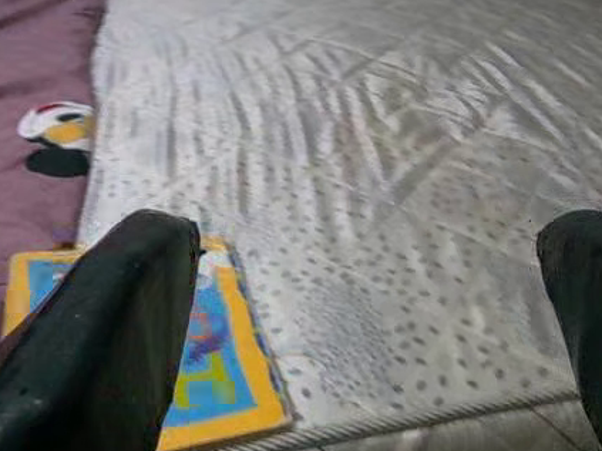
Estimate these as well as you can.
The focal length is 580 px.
Find which of point 461,174 and point 309,347 lies farther from the camera.
point 461,174
Find which of point 27,178 and point 421,302 lies farther from the camera.
point 27,178
Find which of point 115,245 and point 249,167 lies farther from the camera.
point 249,167
How much distance separates the camera from point 165,165 (m)? Digits only.
0.565
